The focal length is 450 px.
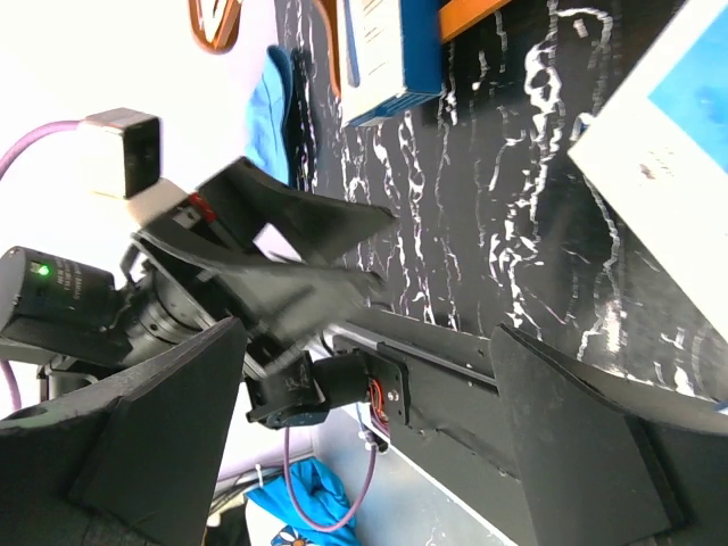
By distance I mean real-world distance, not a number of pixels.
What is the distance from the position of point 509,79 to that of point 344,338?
41.1 centimetres

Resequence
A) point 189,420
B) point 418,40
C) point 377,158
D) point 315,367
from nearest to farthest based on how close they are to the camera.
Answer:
point 189,420 < point 418,40 < point 377,158 < point 315,367

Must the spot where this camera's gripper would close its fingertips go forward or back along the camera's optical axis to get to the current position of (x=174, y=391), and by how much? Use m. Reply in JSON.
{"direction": "back", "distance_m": 0.050}

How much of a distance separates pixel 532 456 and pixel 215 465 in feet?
0.283

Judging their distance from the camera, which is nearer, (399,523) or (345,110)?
(345,110)

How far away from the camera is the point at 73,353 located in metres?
0.274

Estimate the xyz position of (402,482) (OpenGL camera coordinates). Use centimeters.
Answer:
(4.0, -24.4, -52.7)

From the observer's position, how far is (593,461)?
0.082 m

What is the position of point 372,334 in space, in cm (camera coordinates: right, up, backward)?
(0.5, -7.2, -56.5)

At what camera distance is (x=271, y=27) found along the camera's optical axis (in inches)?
30.16

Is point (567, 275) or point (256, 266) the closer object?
point (256, 266)

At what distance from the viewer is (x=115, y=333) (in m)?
0.290

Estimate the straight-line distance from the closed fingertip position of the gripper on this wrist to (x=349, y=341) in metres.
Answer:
0.463

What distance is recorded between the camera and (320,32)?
1.888 feet

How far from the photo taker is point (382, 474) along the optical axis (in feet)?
1.893

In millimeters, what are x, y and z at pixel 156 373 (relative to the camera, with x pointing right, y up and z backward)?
(-47, -21, -99)

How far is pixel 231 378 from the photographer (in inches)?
5.43

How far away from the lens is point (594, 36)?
0.243 meters

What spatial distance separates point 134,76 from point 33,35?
13.2cm

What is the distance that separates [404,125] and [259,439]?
2.092 ft

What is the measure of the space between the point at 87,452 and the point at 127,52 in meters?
0.796

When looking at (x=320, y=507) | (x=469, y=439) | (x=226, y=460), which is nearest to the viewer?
(x=469, y=439)

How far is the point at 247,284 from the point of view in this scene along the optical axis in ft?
0.769

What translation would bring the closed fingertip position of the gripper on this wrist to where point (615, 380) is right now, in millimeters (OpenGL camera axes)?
(55, -3, 54)

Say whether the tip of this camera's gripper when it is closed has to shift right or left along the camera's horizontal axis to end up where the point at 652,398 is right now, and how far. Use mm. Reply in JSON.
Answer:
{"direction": "right", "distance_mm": 57}

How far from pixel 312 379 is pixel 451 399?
0.167 metres

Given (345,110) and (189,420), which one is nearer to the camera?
(189,420)
